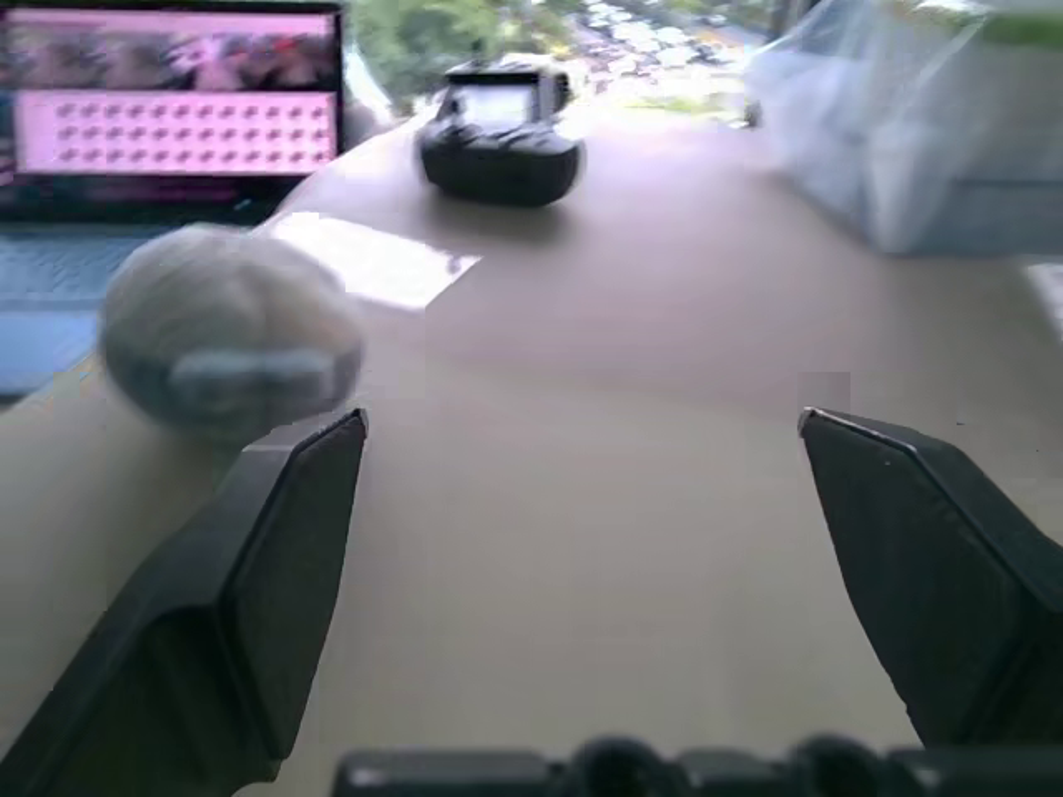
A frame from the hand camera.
Can I get the width of the small pale blue-grey plush ball @ (225, 327)?
[1] 15.6 centimetres [2] 26.9 centimetres [3] 9.0 centimetres
[3]
Measure how far the small pale blue-grey plush ball @ (225, 327) and the black handheld controller @ (500, 141) are from each other.
[1] 47.3 centimetres [2] 21.4 centimetres [3] 31.8 centimetres [4] 70.3 centimetres
[2]
Which one is less deep in the scene, the black handheld controller @ (500, 141) or the small pale blue-grey plush ball @ (225, 327)?
[1] the small pale blue-grey plush ball [2] the black handheld controller
[1]
